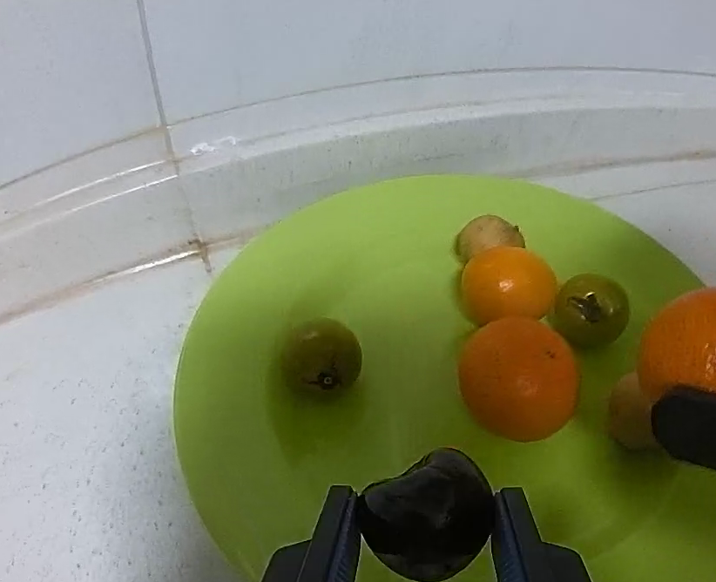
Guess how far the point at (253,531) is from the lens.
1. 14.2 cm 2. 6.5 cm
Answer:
1. 14.2 cm
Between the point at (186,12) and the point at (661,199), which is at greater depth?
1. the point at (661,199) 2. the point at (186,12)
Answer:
1. the point at (661,199)
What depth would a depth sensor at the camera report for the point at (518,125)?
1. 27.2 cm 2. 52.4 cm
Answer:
1. 27.2 cm
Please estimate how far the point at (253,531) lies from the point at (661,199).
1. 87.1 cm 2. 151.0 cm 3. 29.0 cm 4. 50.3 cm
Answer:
3. 29.0 cm
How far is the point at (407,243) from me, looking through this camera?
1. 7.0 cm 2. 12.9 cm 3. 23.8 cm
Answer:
3. 23.8 cm
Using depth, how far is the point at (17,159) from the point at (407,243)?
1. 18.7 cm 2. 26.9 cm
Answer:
1. 18.7 cm
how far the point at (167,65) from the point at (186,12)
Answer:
2.5 cm
